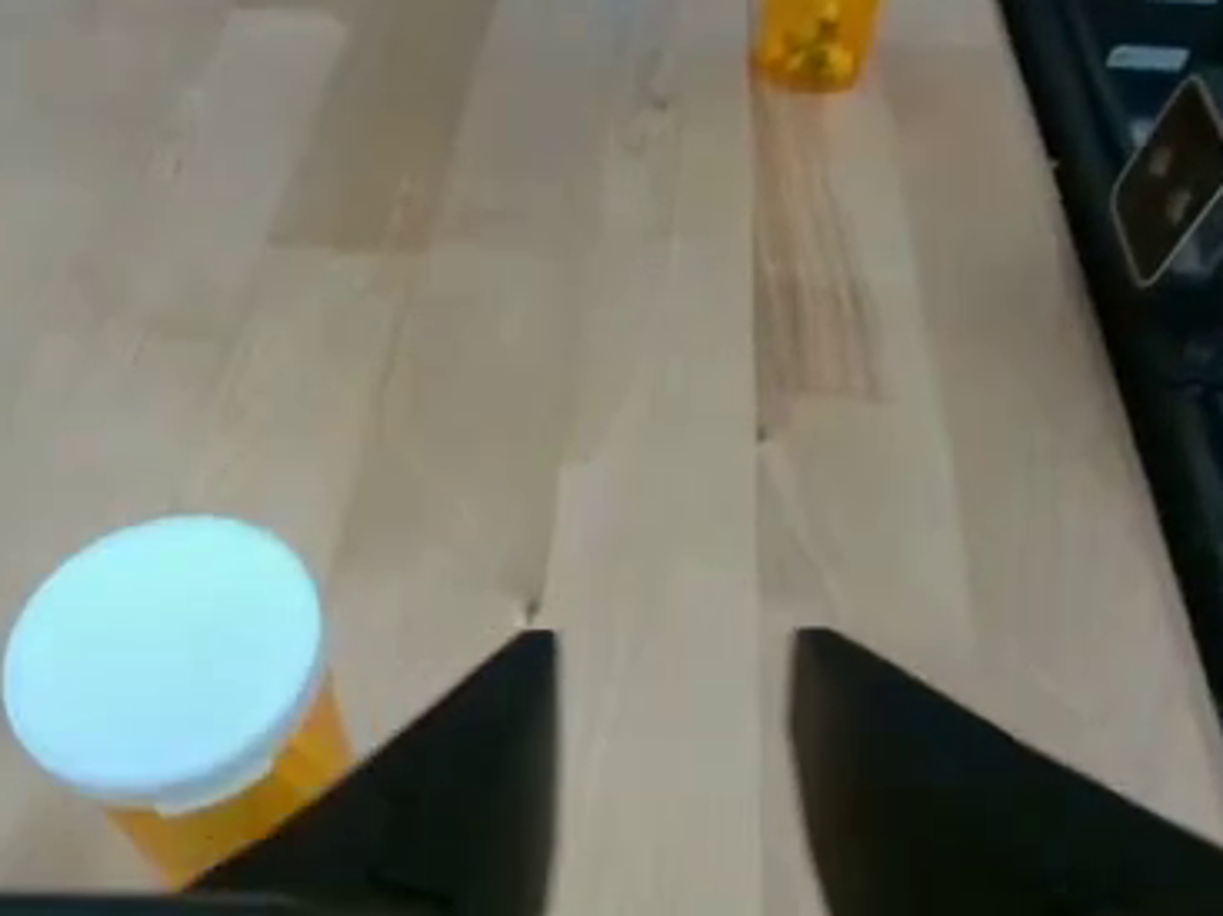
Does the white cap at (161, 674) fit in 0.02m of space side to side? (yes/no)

No

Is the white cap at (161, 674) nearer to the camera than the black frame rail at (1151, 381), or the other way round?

white cap

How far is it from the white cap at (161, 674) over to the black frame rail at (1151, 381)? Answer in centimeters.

25.5

